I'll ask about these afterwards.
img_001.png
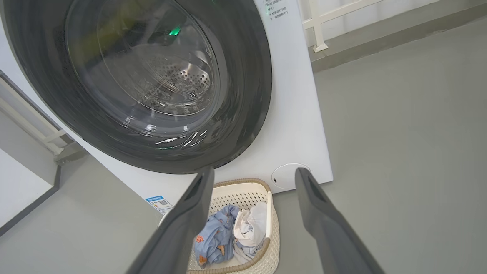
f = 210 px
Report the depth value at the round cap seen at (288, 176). 54.9cm.
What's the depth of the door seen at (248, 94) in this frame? 36.7cm.
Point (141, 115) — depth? 49.3cm.
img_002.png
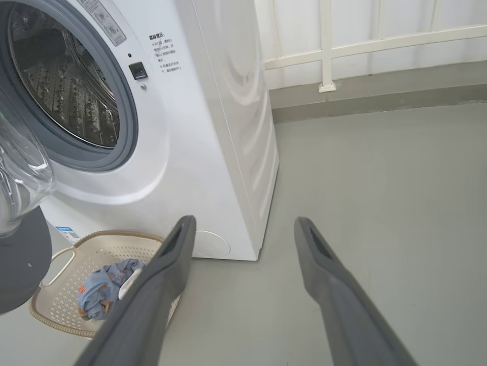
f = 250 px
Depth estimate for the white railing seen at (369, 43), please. 96.7cm.
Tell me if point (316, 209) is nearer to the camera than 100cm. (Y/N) Y.
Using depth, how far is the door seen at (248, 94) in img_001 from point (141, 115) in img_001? 28.1cm.
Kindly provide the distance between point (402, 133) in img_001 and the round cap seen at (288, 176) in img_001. 37.5cm.
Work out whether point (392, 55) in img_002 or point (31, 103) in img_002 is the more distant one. Point (392, 55) in img_002.
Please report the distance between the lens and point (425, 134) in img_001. 56.0cm.
